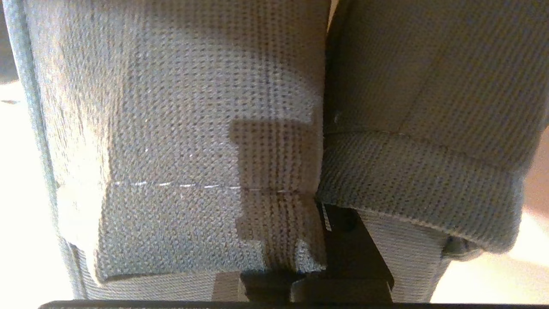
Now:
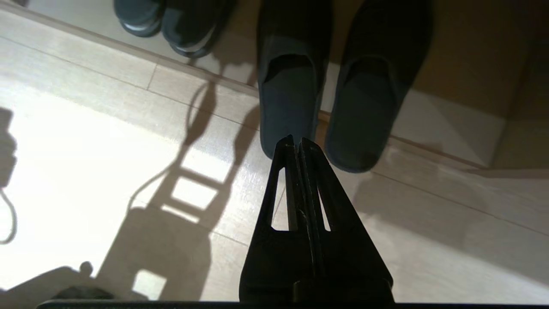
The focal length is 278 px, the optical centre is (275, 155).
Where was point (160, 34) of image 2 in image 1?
out of view
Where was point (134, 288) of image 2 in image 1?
out of view
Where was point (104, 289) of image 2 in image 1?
out of view
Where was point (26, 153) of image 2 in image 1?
out of view
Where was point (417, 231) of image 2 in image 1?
out of view
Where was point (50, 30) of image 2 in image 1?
out of view
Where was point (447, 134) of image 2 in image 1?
out of view
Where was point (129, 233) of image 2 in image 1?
out of view
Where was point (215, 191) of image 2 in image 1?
out of view
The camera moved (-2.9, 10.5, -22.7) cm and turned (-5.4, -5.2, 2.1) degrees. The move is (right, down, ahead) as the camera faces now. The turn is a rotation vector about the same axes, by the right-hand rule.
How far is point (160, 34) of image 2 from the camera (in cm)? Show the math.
Same point in image 1: out of view, so can't triangulate
Depth by eye ~ 43.6 cm
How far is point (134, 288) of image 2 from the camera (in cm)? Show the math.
Same point in image 1: out of view, so can't triangulate
Depth by eye ~ 49.7 cm
